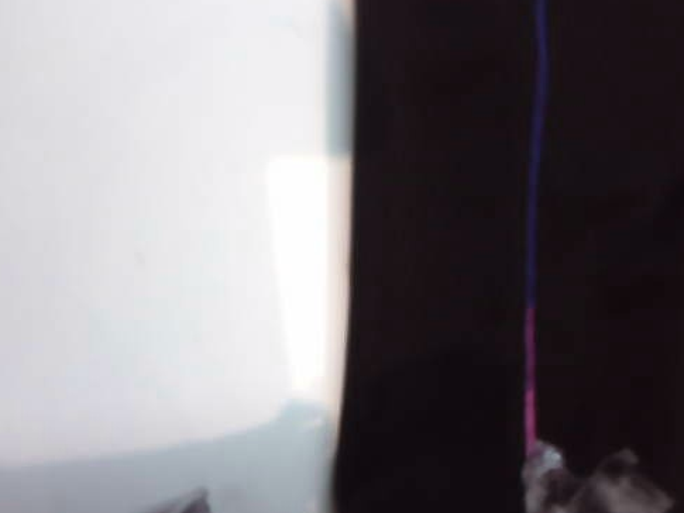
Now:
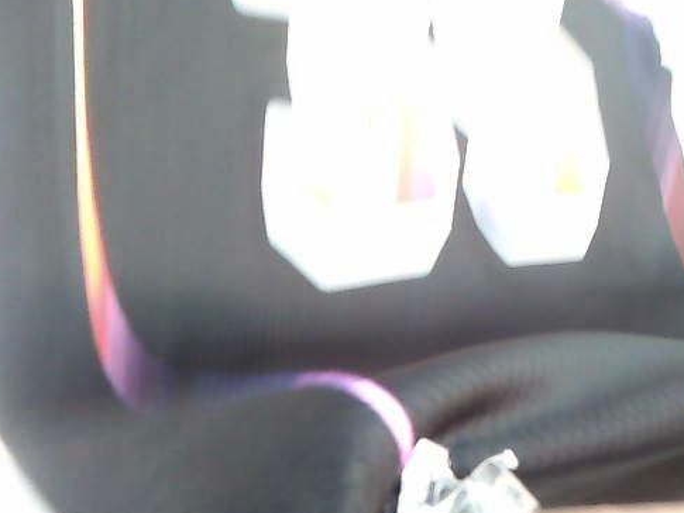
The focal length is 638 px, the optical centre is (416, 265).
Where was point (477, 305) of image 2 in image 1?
out of view
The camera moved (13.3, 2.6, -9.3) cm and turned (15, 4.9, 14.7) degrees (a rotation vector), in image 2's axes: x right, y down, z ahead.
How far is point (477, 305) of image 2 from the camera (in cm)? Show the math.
Match in image 1: out of view, so can't triangulate
Depth by eye ≈ 32.1 cm
